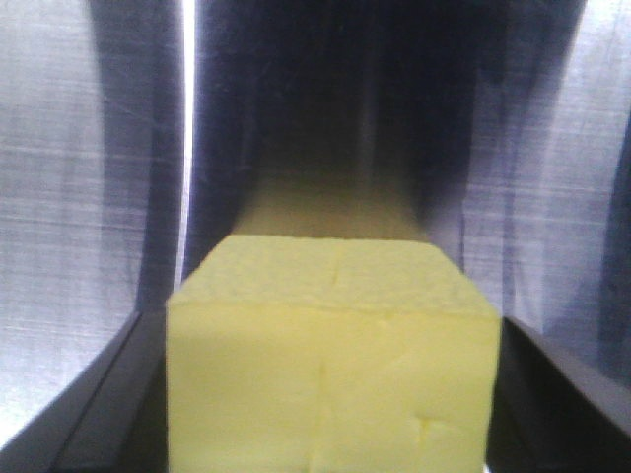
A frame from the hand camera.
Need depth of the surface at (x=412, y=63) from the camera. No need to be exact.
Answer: 13 cm
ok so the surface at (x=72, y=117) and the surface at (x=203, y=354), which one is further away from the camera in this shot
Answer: the surface at (x=72, y=117)
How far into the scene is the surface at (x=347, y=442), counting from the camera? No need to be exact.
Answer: 8 cm
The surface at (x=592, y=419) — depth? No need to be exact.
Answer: 7 cm
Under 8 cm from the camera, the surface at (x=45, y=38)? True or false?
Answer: false
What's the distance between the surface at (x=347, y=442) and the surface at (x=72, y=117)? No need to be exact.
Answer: 11 cm
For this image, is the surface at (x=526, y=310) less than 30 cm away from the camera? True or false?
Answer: true
